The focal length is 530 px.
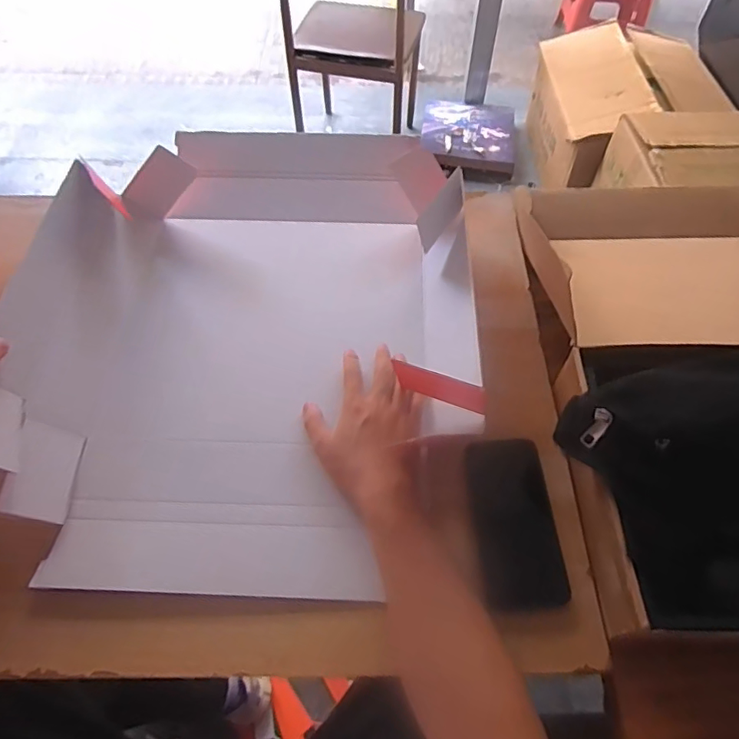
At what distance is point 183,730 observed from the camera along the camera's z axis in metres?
1.053

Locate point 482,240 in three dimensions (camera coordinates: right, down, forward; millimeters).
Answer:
(150, -173, 689)

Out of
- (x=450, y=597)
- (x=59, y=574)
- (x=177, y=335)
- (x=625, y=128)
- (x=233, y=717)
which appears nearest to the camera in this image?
(x=450, y=597)

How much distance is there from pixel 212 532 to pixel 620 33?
6.443ft

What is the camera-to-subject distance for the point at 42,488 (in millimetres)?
510

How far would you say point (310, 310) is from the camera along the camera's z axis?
0.675 m

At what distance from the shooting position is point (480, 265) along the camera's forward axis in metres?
0.667

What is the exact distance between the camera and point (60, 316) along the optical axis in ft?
2.000

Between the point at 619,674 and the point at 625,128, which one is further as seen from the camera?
the point at 625,128

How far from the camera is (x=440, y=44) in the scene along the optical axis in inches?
93.96

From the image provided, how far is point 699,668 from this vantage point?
18.94 inches

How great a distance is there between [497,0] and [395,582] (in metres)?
1.886

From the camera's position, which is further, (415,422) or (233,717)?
(233,717)

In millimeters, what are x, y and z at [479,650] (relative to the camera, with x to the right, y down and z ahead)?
(84, 213, 417)

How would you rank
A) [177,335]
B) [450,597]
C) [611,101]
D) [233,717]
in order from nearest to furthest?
[450,597], [177,335], [233,717], [611,101]

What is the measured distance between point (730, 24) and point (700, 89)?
1.678 ft

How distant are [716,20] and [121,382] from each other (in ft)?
7.575

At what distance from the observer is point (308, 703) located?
1048mm

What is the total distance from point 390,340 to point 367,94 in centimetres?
184.5

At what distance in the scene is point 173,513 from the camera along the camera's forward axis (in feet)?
1.813

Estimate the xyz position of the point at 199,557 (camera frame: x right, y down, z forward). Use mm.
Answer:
(-168, 185, 539)

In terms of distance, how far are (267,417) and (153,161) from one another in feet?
1.191

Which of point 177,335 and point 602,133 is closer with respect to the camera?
point 177,335
